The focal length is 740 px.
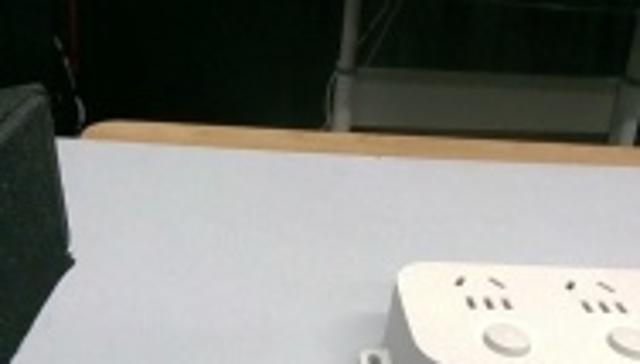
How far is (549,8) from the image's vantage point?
7.502ft

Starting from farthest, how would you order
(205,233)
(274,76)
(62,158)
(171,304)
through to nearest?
(274,76)
(62,158)
(205,233)
(171,304)

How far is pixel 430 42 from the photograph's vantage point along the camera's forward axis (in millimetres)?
2313

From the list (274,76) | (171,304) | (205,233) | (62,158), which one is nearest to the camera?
(171,304)

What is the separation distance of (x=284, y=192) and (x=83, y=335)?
0.529ft

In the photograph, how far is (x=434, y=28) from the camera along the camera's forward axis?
7.537 feet

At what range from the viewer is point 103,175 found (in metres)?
0.41

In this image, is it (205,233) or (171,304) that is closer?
(171,304)

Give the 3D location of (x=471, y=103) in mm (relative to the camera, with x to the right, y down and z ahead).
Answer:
(402, -209, 1942)

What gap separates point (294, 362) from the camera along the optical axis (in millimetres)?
268

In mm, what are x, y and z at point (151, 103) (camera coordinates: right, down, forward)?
(-484, -227, 2129)

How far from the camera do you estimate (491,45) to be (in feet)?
7.63

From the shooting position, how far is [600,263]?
35.9 cm

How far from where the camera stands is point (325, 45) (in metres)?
2.04

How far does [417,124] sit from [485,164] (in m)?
1.50

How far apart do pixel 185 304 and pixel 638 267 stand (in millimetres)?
219

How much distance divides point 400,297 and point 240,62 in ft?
6.16

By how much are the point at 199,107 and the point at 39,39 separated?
73.5cm

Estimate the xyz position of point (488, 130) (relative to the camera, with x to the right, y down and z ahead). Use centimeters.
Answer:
(45.6, -13.9, 198.2)

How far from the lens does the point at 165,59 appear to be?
81.90 inches

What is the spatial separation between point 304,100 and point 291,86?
0.06 metres
